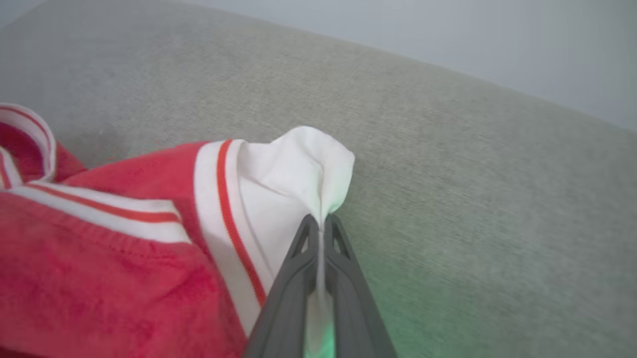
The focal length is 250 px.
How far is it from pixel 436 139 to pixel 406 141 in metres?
0.021

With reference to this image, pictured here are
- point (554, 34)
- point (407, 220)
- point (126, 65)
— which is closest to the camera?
point (407, 220)

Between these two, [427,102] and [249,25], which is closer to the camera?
[427,102]

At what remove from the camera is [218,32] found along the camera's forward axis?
0.249 metres

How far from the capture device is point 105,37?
256 mm

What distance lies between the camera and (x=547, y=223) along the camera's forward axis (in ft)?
0.449

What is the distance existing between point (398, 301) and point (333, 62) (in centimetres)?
19.1

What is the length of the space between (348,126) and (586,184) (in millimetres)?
156

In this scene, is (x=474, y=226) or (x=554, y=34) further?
(x=554, y=34)

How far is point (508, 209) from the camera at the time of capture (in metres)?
0.142

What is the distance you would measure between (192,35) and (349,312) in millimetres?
290

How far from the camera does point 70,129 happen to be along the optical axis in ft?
0.617

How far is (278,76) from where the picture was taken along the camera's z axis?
20.6 cm

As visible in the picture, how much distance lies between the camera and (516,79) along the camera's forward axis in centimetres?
31.8

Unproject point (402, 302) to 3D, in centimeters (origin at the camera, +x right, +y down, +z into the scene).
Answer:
(4.1, 6.1, 12.1)

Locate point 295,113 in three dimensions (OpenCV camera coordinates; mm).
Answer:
(-17, -48, 182)

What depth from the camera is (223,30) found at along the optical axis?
250 millimetres

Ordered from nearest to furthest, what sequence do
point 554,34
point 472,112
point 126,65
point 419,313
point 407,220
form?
point 419,313
point 407,220
point 472,112
point 126,65
point 554,34

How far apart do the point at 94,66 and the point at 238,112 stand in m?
0.172

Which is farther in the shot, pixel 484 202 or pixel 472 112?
pixel 472 112

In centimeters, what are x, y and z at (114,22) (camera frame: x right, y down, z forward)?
(-23.7, -18.2, 27.4)

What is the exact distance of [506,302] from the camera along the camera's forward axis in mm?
119

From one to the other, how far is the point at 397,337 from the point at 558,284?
89 mm
